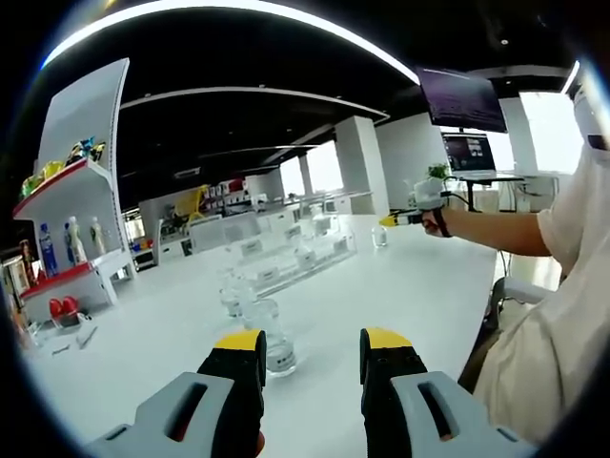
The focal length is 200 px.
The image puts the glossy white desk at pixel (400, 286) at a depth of 34 centimeters.
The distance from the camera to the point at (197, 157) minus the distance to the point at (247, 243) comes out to 391 centimeters.
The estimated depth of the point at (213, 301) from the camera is 42 centimeters.
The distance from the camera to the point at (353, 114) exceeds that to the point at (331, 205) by 89 centimeters.
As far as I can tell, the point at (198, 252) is 107 centimeters from the camera.
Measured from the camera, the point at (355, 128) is 413 centimeters away.
